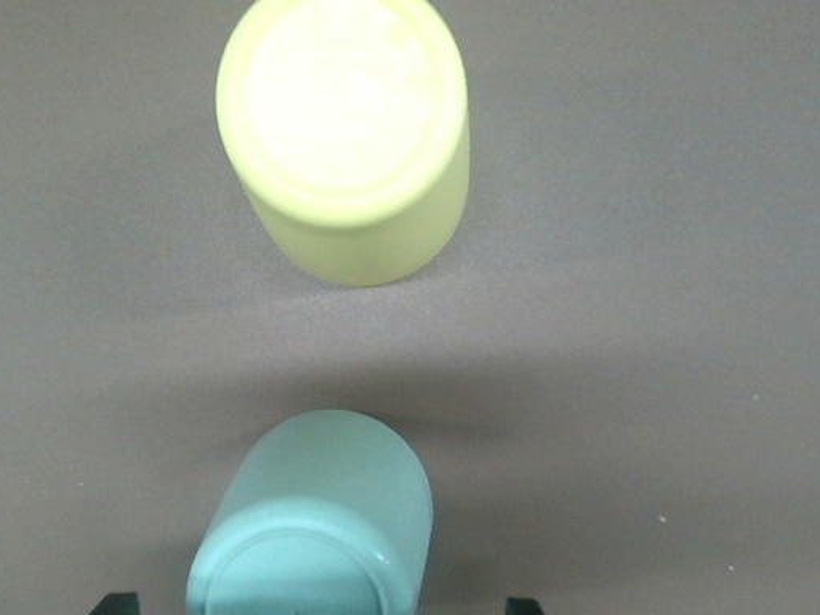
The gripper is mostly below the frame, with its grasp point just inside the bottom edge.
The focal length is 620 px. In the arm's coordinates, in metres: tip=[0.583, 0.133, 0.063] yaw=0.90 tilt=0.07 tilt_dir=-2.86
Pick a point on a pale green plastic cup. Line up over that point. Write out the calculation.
Pale green plastic cup: at (309, 561)
Where the gripper would land: (328, 612)
Gap right in the image ≈ -0.002 m
Gap up in the image ≈ 0.020 m
Image right, in the arm's axes = (cos(yaw), sin(yaw)) = (cos(0.90), sin(0.90)) = (0.622, 0.783)
Image up, in the arm's axes = (-sin(yaw), cos(yaw)) = (-0.783, 0.622)
Move = gap right × image right + gap up × image up = -0.002 × (0.622, 0.783) + 0.020 × (-0.783, 0.622) = (-0.017, 0.011) m
New position = tip + move = (0.583, 0.133) + (-0.017, 0.011) = (0.566, 0.144) m
Length of the move = √((-0.017)² + 0.011²) = 0.02025 m
Lined up before moving (within 0.02 m)? 0.02025 ≥ 0.02, so no
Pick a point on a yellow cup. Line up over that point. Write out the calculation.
Yellow cup: at (341, 96)
Where the gripper would land: (328, 612)
Gap right in the image ≈ 0.007 m
Gap up in the image ≈ 0.124 m
Image right, in the arm's axes = (cos(yaw), sin(yaw)) = (cos(0.90), sin(0.90)) = (0.622, 0.783)
Image up, in the arm's axes = (-sin(yaw), cos(yaw)) = (-0.783, 0.622)
Move = gap right × image right + gap up × image up = 0.007 × (0.622, 0.783) + 0.124 × (-0.783, 0.622) = (-0.093, 0.083) m
New position = tip + move = (0.583, 0.133) + (-0.093, 0.083) = (0.490, 0.216) m
Length of the move = √((-0.093)² + 0.083²) = 0.125 m
Lined up before moving (within 0.02 m)? 0.125 ≥ 0.02, so no
